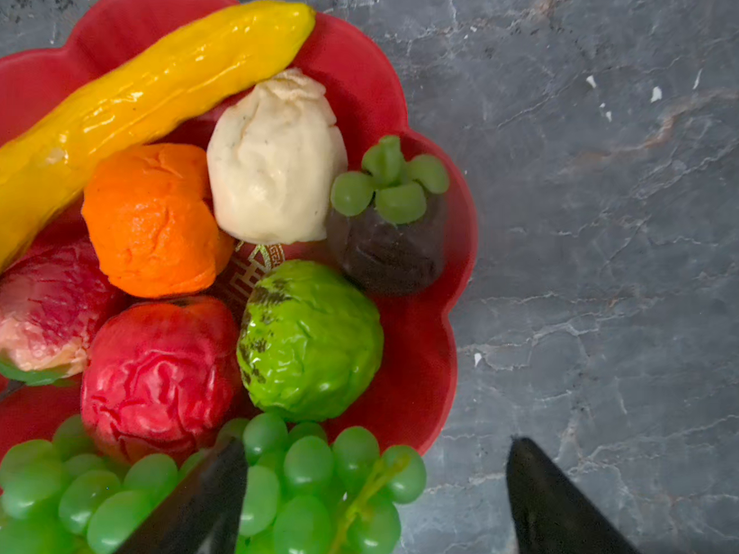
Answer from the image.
To face the red dish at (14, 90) head-on, the arm should shift in its camera frame up.
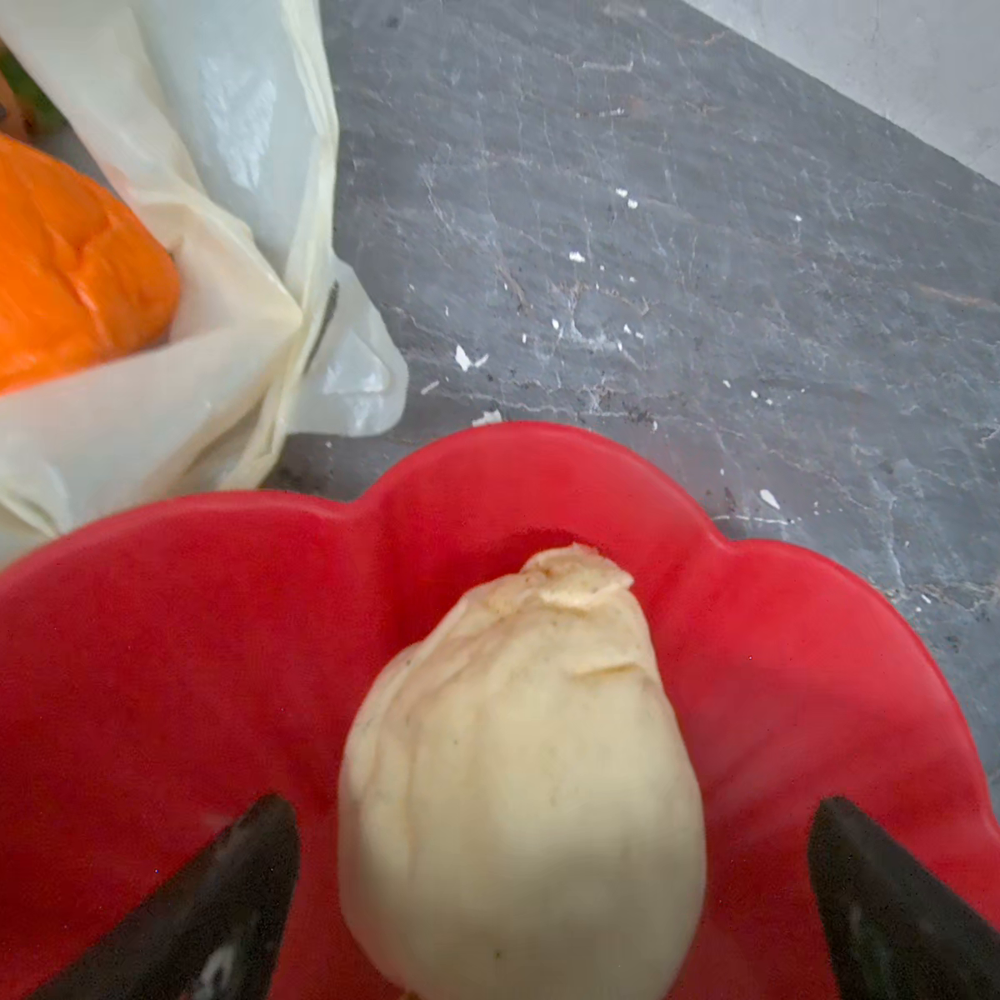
To face the plastic bag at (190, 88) head-on, the arm should shift in its camera frame up.
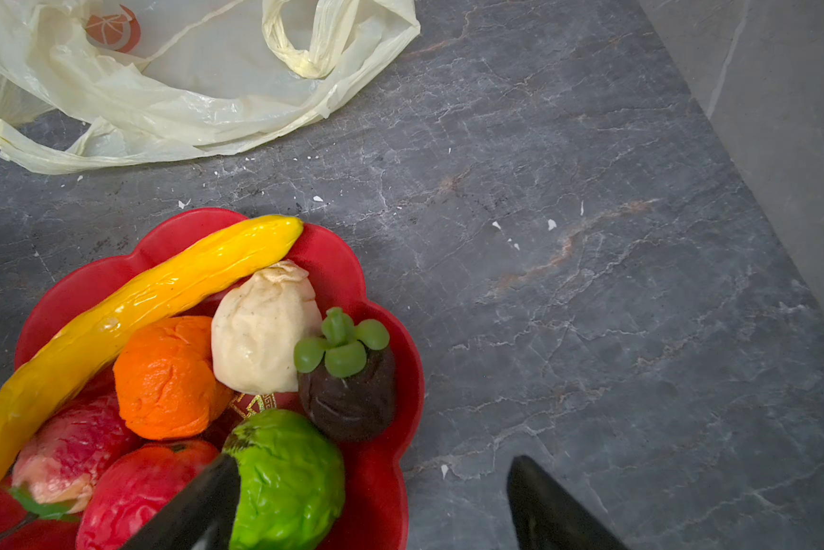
To face the long yellow banana head-on, the arm should shift in its camera frame up.
